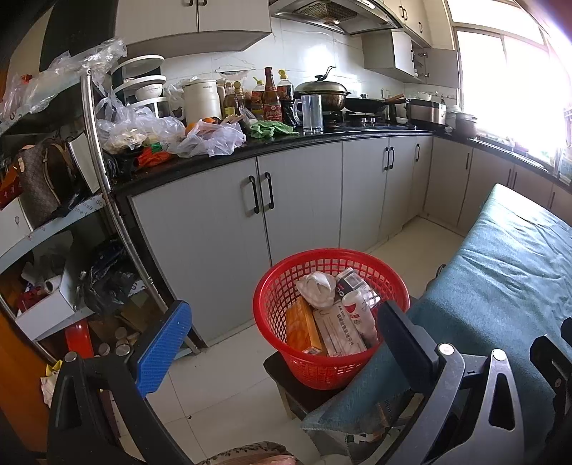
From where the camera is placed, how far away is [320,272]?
0.341 metres

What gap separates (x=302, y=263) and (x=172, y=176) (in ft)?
1.362

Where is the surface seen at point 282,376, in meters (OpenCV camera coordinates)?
(-0.004, 0.252, 0.345)

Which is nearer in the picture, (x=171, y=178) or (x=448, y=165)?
(x=171, y=178)

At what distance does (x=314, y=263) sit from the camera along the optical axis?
36.4cm

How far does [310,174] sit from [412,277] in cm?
86.6

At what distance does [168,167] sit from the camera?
0.506 meters

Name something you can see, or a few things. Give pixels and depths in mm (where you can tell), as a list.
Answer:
- window (508, 64)
- orange box (302, 329): 291 mm
- pale tiled floor (222, 386): 713 mm
- green rag (272, 128): 709 mm
- basket grey cabinets (215, 232): 665 mm
- red basket (272, 307): 323 mm

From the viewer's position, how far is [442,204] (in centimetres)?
147.4

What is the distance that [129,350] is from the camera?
61 millimetres

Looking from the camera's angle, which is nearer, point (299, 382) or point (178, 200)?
point (299, 382)

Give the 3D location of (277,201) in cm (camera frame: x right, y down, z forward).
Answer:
(-2.4, -12.9, 75.6)

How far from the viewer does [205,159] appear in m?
0.542

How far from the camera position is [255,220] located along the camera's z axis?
73.6cm

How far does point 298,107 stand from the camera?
777 millimetres

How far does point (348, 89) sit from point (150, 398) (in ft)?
7.274

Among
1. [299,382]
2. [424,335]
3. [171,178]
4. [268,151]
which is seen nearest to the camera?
[424,335]

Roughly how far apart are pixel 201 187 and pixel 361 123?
0.912 meters
